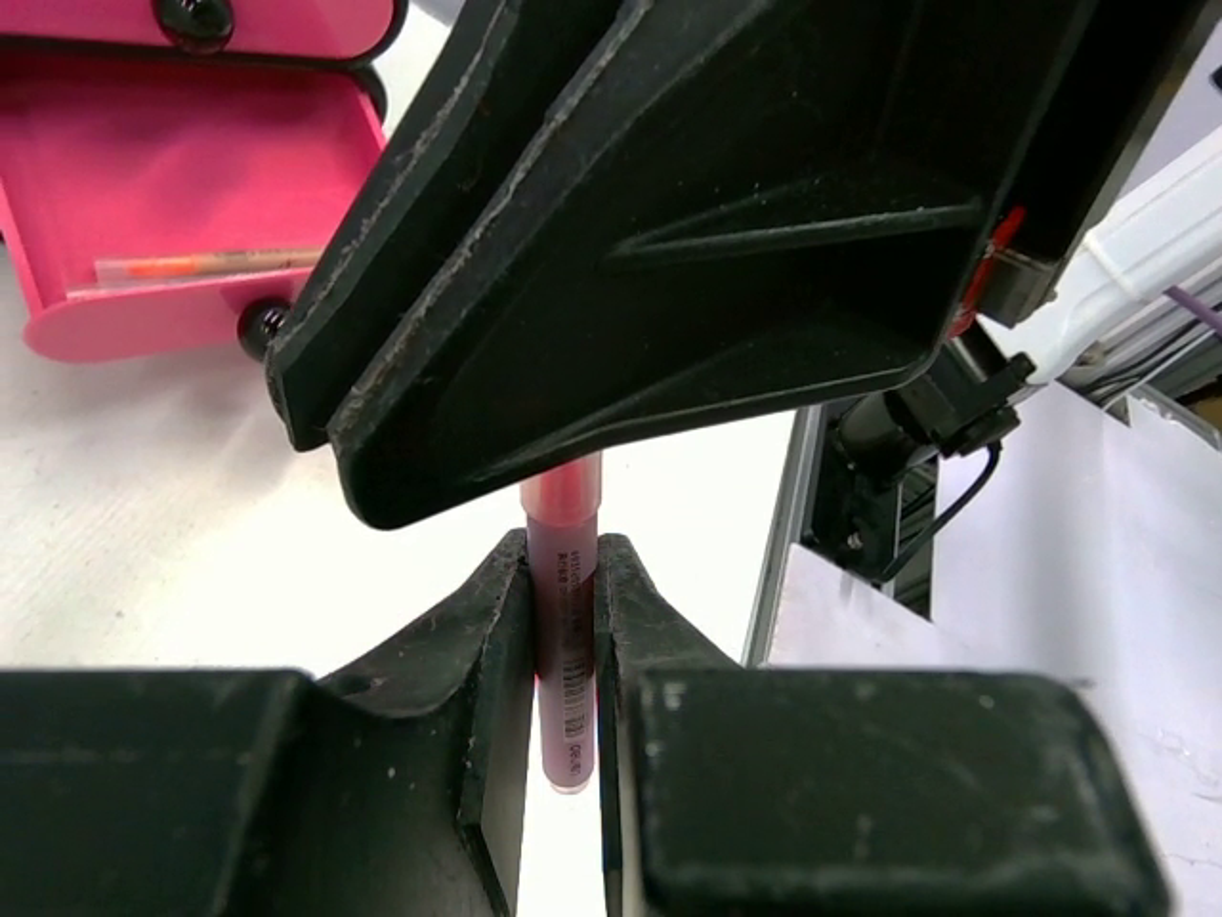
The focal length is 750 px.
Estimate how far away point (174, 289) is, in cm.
29.6
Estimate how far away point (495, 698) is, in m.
0.083
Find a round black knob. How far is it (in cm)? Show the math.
Pixel: (260, 323)
Edges: (244, 350), (273, 299)
Apparent size = sqrt((273 - 244)^2 + (350 - 299)^2) = 59 px
Real size ≈ 2.6 cm
Depth = focal length * real size / apparent size = 750 * 2.6 / 59 = 33.1 cm
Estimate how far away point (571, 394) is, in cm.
8.4
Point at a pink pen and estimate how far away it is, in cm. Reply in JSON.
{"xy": [562, 497], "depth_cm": 11.2}
